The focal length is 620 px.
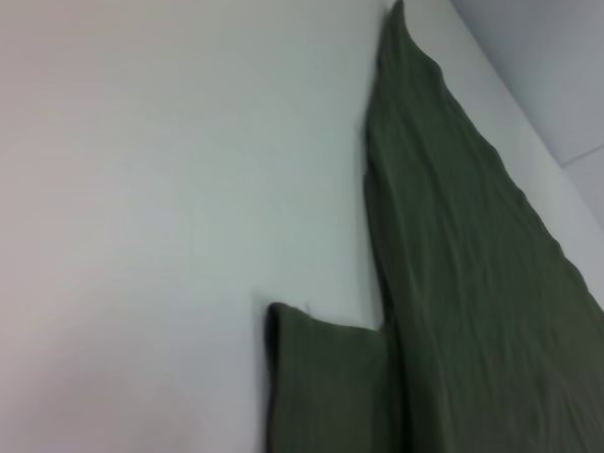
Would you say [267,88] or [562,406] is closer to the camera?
[267,88]

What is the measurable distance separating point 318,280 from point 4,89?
0.528ft

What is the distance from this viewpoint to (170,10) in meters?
0.30

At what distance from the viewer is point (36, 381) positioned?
16.5 centimetres

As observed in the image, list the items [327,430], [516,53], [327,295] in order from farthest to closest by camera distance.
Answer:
[516,53] > [327,295] > [327,430]

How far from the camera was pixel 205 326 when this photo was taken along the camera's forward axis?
0.23 meters

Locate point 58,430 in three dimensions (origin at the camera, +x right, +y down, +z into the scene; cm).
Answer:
(-6.4, 5.4, 16.4)

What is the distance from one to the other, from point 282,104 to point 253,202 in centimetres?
9.1

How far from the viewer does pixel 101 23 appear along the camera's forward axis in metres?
0.26

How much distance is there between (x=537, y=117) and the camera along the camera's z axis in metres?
1.00

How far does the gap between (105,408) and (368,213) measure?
231mm

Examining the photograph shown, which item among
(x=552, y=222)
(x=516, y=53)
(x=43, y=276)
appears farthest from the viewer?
(x=516, y=53)

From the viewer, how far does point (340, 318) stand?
0.991 ft

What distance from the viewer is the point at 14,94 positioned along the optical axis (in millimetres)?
202

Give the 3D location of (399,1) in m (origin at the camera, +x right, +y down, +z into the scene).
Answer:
(0.099, -0.228, 0.634)

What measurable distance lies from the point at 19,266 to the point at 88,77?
89mm

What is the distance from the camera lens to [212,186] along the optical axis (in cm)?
26.6

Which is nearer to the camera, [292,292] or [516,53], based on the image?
[292,292]

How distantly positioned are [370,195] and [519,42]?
66.2 centimetres

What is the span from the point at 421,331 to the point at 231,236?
5.51 inches

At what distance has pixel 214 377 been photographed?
0.714 ft

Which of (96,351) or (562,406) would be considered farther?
(562,406)

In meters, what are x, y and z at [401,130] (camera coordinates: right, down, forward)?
(0.079, -0.076, 0.495)
